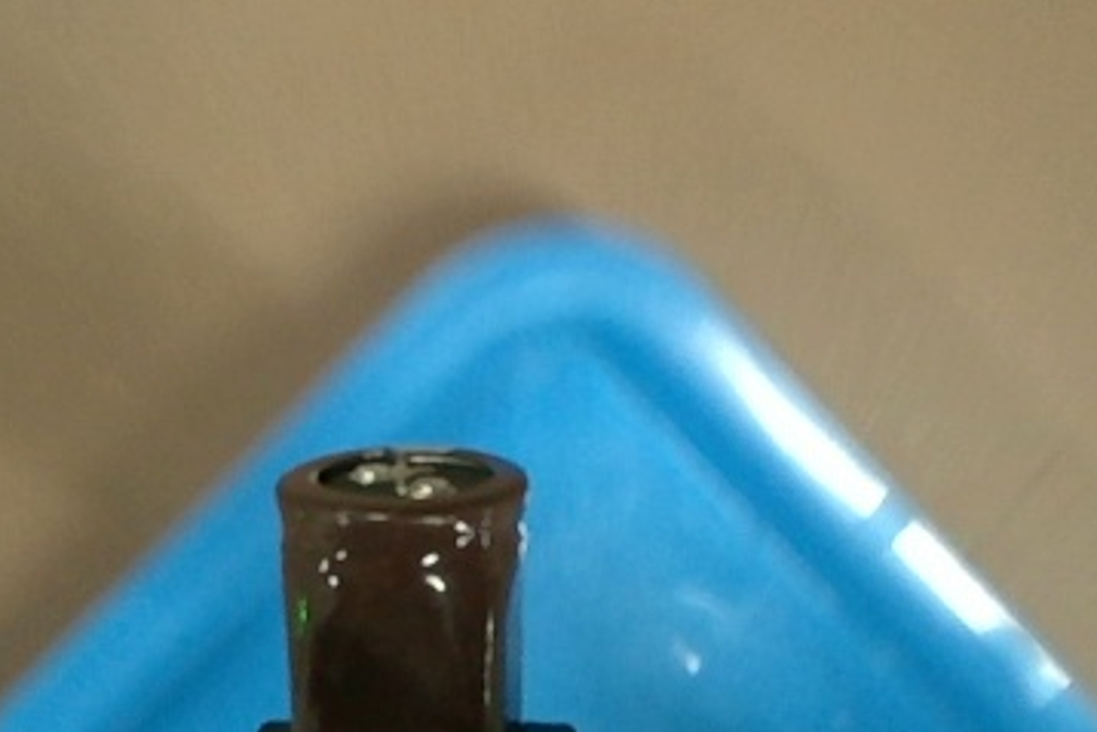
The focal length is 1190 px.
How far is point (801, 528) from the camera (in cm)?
25.5
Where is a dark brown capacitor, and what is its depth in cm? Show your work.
Pixel: (399, 540)
Edge pixels: (295, 727), (510, 727)
Size in the image = 510 - 295 = 215 px
Actual size: about 2.4 cm
Depth = focal length * actual size / size in the image = 1190 * 2.4 / 215 = 13.3 cm
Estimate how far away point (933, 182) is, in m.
0.26
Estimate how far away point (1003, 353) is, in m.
0.27
